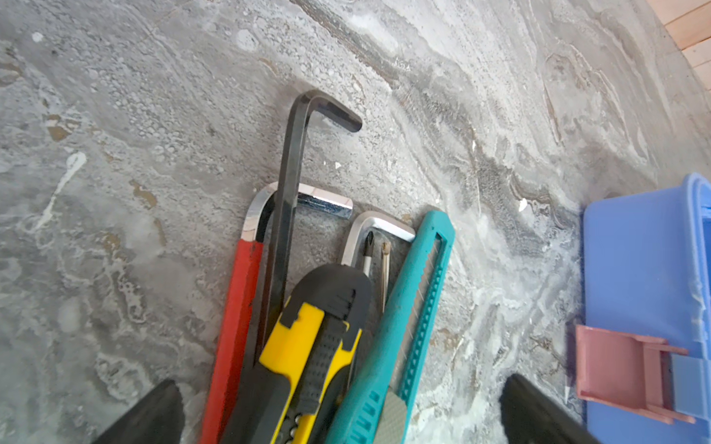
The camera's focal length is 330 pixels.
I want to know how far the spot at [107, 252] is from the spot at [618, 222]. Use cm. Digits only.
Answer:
33.7
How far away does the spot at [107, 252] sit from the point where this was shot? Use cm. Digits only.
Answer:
11.7
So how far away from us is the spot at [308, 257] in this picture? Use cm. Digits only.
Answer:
16.1
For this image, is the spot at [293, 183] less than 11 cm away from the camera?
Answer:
No
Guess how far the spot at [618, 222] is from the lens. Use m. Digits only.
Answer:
0.270
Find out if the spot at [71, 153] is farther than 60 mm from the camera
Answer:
Yes
